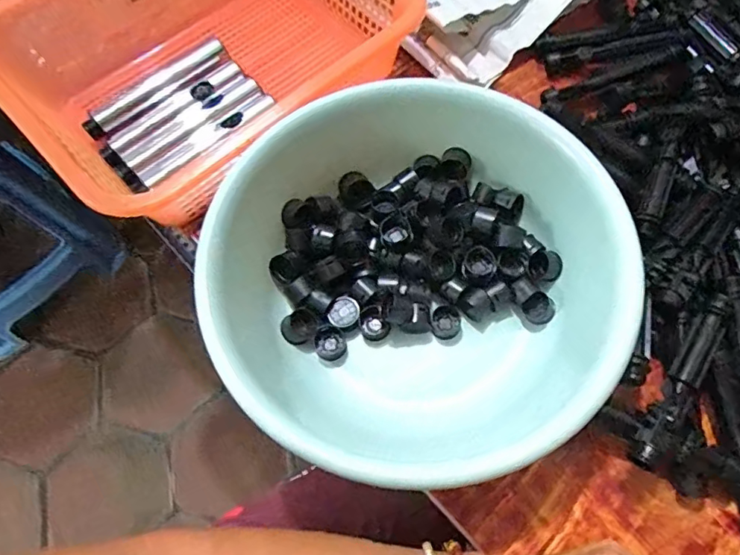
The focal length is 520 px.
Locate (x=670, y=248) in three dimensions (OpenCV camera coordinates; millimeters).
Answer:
(237, -23, 394)

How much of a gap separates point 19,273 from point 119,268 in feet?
0.716

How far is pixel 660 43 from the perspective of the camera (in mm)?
518

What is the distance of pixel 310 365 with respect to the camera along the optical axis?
43.2 centimetres

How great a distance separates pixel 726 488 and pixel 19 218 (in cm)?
128.3

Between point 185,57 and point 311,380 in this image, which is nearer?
point 311,380

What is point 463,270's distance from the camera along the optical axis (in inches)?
16.88

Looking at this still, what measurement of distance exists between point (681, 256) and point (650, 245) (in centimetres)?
3.2

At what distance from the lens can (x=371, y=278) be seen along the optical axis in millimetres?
434

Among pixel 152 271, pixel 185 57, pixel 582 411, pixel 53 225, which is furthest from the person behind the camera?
pixel 152 271

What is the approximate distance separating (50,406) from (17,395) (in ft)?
0.236

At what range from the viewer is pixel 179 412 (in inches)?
47.64

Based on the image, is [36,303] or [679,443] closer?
[679,443]

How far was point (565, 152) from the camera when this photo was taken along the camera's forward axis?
40.7 cm

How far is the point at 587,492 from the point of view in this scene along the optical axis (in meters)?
0.383

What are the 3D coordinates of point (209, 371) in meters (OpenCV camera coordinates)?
(-0.360, 0.215, 1.234)

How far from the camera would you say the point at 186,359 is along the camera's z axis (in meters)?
1.240

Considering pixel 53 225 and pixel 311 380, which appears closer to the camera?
pixel 311 380

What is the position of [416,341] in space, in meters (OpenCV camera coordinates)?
(0.039, 0.053, 0.430)

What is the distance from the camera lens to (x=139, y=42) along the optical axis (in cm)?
59.8

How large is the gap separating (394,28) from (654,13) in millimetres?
309

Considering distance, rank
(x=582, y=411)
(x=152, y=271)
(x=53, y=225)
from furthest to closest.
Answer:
1. (x=152, y=271)
2. (x=53, y=225)
3. (x=582, y=411)

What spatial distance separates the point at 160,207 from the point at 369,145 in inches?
6.72
